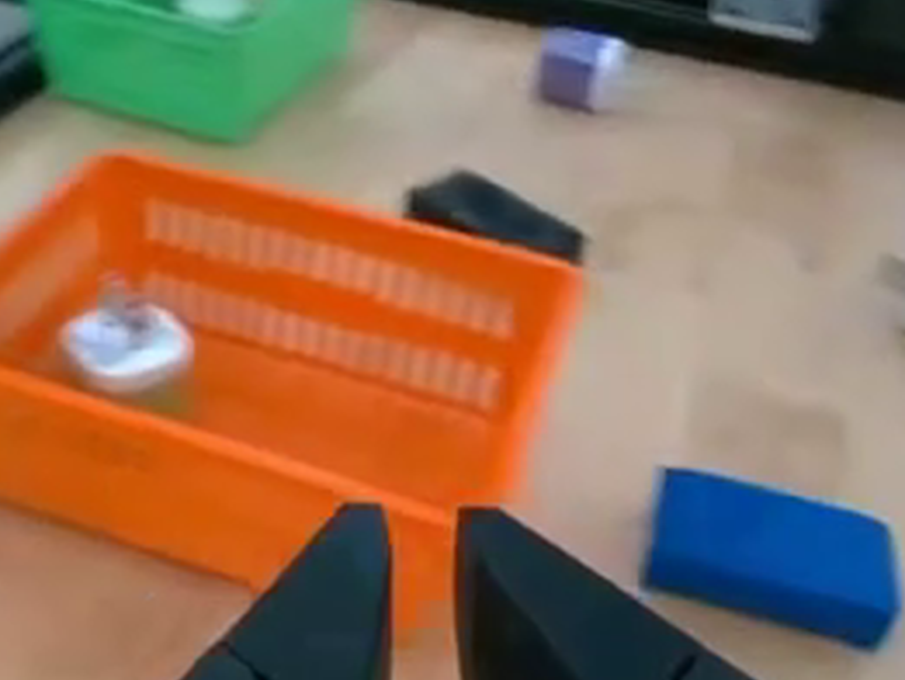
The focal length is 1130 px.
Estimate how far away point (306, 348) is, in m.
0.351
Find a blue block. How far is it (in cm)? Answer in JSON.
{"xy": [774, 549], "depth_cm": 28.9}
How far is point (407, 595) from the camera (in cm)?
25.9
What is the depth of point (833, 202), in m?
0.473
